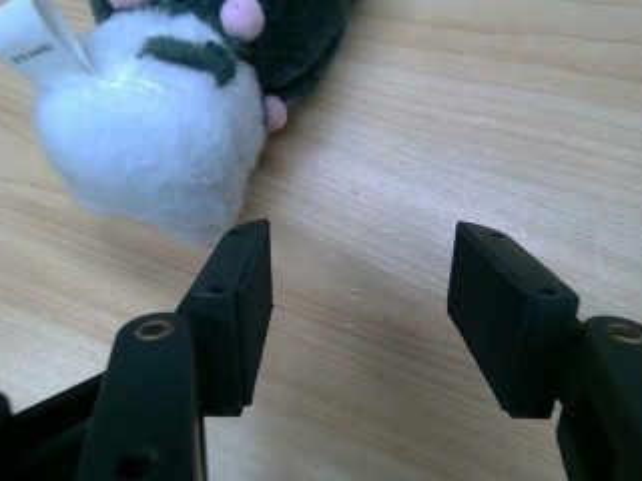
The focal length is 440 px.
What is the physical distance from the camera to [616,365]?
5.9cm

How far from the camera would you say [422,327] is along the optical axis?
0.13m

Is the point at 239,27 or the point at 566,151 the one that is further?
the point at 566,151

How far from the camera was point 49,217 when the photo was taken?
0.460 feet

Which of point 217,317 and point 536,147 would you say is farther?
point 536,147

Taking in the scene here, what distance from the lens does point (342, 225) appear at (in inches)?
5.32

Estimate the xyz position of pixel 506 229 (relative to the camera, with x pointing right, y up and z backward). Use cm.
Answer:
(5.7, 0.3, -13.3)

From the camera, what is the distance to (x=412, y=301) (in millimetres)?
128

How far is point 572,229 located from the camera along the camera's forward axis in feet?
0.43

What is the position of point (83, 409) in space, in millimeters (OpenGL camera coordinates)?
(-35, -25, -65)

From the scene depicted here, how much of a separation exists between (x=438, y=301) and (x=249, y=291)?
6.8 cm

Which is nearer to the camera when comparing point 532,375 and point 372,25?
point 532,375

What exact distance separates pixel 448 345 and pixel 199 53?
0.10 m

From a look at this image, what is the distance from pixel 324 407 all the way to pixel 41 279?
9.5 centimetres

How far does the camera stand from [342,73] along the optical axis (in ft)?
0.49

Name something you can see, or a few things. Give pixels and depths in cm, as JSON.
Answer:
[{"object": "plush toy", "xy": [169, 121], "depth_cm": 9.1}]

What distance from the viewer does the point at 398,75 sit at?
5.86 inches

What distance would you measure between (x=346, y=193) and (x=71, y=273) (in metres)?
0.09
